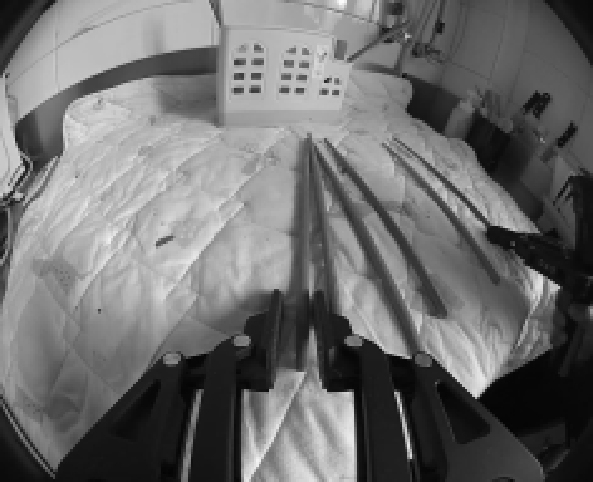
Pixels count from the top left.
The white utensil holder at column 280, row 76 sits 23.5cm from the camera.
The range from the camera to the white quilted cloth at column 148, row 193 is 16.6cm.
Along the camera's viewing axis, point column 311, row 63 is 23.3cm out.
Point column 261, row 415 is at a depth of 8.3cm.
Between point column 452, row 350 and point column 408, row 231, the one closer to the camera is point column 452, row 350.
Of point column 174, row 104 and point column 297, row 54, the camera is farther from point column 174, row 104.
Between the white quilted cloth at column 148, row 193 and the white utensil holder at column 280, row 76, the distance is 20.9cm.
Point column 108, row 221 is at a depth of 13.9cm.
